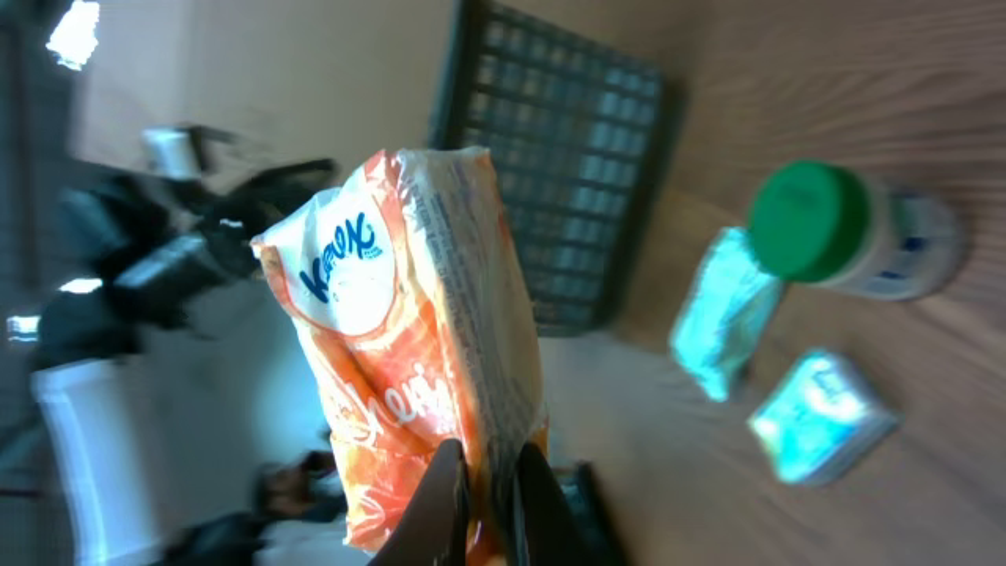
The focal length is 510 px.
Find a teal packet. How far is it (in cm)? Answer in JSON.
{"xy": [822, 418], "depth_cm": 30.6}
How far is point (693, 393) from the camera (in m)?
0.480
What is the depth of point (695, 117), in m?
0.563
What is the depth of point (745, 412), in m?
0.408
